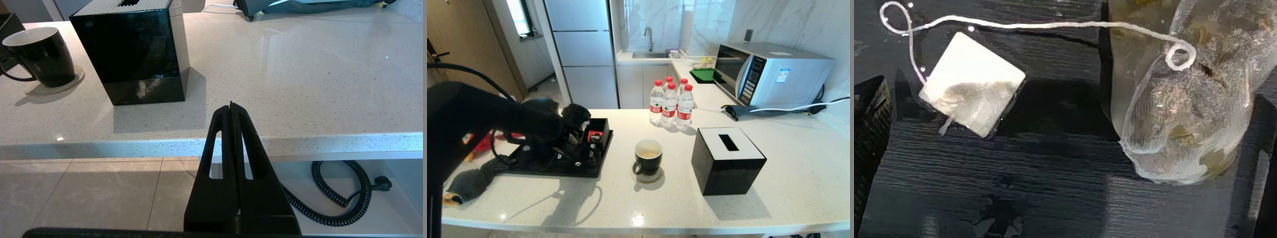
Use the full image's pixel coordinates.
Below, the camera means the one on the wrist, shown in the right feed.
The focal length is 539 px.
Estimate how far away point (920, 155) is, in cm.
14.9
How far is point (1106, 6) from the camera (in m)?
0.140
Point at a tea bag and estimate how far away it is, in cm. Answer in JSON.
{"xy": [1204, 77], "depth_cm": 11.9}
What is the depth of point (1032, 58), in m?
0.144
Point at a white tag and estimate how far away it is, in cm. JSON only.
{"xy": [972, 82], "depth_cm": 14.4}
